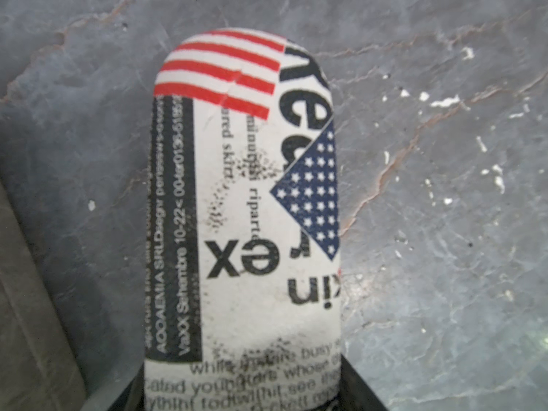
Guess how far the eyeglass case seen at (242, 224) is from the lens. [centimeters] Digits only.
7.0

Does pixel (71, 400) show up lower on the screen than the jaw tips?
yes

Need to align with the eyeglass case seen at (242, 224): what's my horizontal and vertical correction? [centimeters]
left: 0.2, then up: 5.5

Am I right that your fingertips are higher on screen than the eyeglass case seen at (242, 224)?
no

